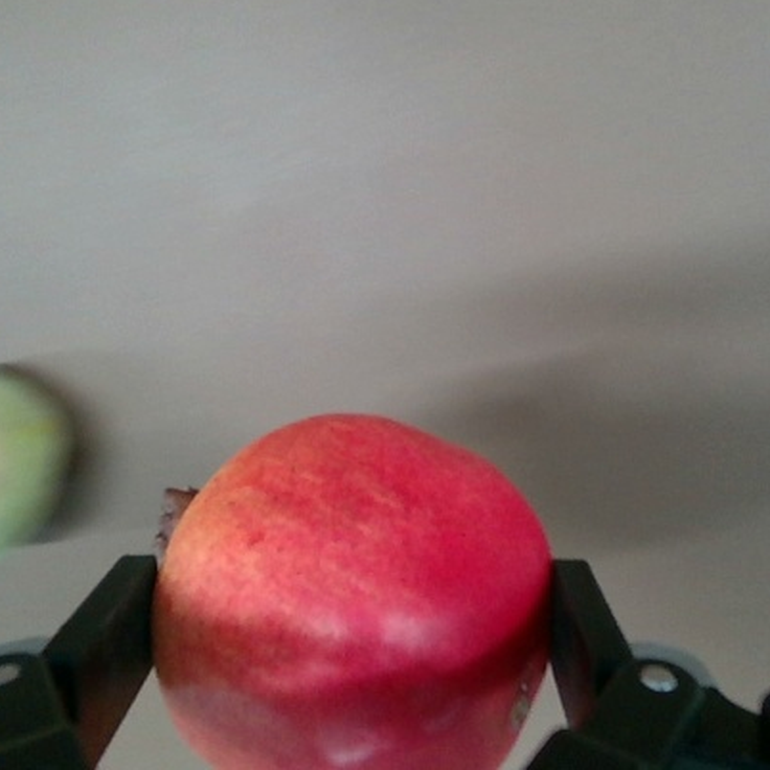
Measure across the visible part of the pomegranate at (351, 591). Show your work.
Physical size: about 7.3 cm
Endpoints: (156, 591), (546, 591)
Apparent size = 546 - 156 = 390 px
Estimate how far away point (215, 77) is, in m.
0.29
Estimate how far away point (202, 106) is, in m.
0.29
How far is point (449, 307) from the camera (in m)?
0.29
